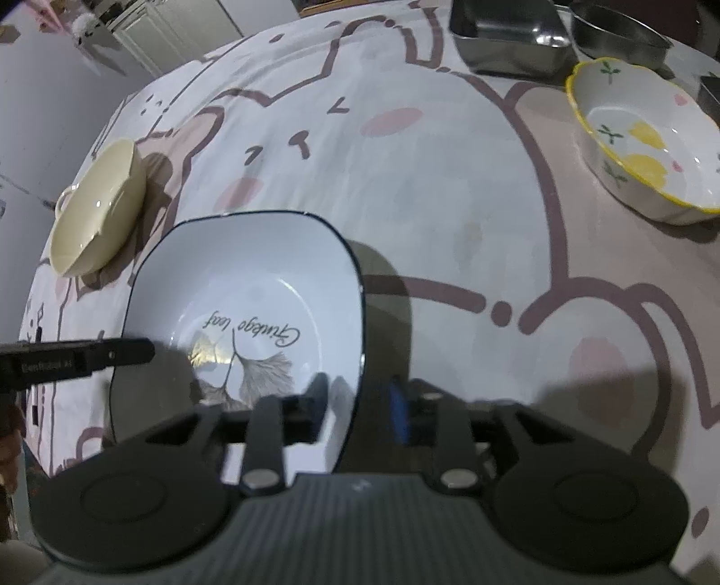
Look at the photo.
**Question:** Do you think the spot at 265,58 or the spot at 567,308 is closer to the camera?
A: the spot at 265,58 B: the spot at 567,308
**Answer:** B

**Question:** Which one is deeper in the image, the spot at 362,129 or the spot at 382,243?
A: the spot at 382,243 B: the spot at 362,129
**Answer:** B

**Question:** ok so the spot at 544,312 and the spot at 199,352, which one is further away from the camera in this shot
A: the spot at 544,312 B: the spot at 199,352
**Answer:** B

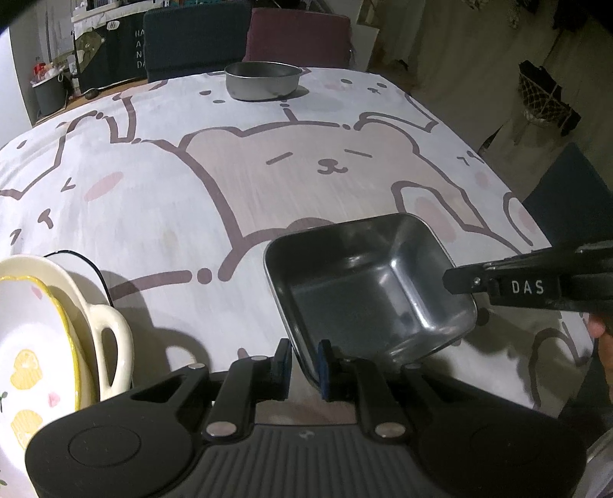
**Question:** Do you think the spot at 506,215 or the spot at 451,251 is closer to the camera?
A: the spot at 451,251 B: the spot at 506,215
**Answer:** A

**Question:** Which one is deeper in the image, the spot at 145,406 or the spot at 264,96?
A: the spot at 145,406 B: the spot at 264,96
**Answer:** B

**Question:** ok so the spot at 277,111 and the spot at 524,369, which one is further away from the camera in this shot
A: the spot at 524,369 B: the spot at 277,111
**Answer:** B

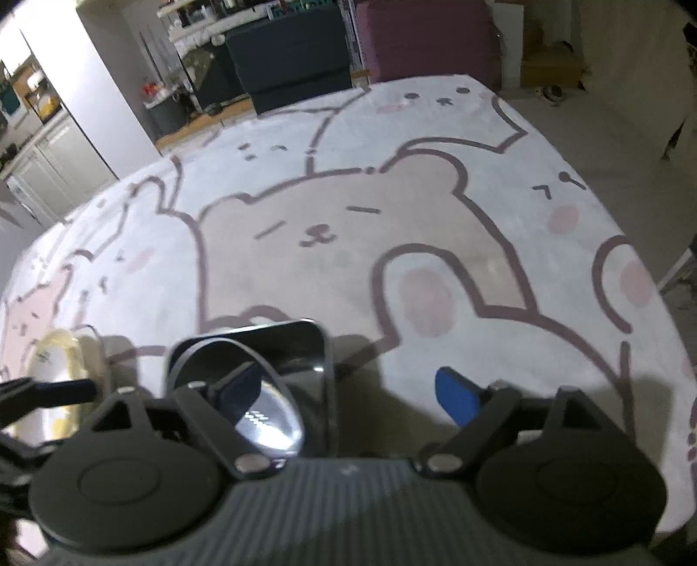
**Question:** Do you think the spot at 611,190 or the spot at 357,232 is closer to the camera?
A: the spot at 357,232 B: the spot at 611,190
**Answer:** A

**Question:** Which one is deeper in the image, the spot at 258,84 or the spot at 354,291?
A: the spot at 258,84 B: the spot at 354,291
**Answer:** A

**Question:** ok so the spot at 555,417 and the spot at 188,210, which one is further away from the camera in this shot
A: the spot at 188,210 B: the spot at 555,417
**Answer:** A

